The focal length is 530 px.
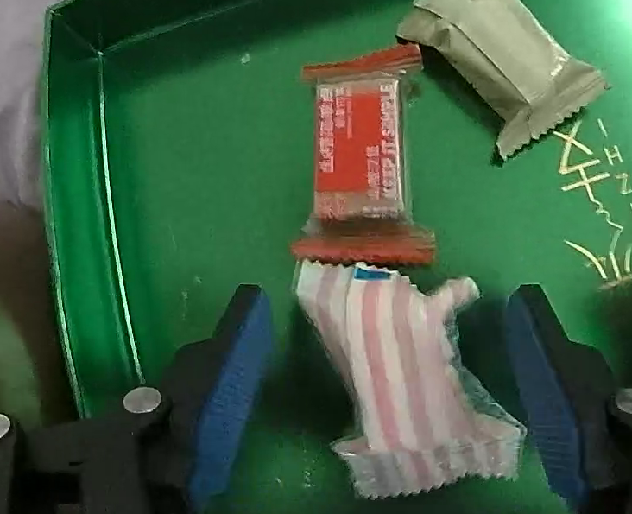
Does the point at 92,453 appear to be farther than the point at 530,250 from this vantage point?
No

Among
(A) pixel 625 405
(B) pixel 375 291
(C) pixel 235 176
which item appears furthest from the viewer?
(C) pixel 235 176

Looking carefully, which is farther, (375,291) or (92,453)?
(375,291)

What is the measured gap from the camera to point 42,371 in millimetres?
125

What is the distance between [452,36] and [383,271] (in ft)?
0.22

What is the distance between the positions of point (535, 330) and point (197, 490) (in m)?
0.07

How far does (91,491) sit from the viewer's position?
0.07 meters

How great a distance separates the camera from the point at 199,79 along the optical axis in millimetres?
163

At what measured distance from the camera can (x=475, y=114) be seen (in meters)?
0.14

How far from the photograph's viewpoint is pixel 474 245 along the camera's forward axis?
14.1 centimetres

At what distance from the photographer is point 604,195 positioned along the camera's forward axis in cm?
13.4

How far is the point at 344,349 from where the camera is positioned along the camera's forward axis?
0.421 feet

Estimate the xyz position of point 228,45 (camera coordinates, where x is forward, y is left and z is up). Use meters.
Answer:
(0.162, 0.030, 0.068)

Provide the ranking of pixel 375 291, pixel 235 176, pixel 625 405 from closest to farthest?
1. pixel 625 405
2. pixel 375 291
3. pixel 235 176

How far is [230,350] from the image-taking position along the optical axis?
0.10 meters

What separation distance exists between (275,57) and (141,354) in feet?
0.33

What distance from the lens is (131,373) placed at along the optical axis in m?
0.15

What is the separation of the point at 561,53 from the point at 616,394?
0.304 ft

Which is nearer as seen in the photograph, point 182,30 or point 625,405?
point 625,405

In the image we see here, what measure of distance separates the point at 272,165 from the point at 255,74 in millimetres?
31

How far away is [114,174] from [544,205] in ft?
0.44

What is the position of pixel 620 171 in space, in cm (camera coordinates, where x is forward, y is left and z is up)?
(13.4, -8.7, 2.2)

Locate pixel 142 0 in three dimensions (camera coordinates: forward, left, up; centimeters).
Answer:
(15.3, 5.9, 8.1)
